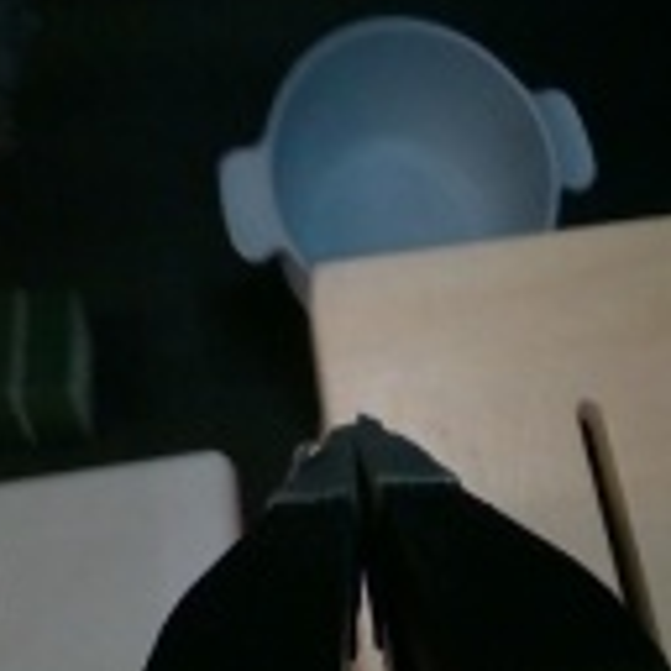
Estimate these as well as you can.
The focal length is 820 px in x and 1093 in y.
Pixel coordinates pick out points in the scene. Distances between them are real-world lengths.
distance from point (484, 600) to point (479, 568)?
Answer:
0.6 centimeters
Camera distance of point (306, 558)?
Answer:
9.1 centimeters
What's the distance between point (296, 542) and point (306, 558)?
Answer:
0.3 centimeters
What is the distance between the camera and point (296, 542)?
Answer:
9.4 centimeters
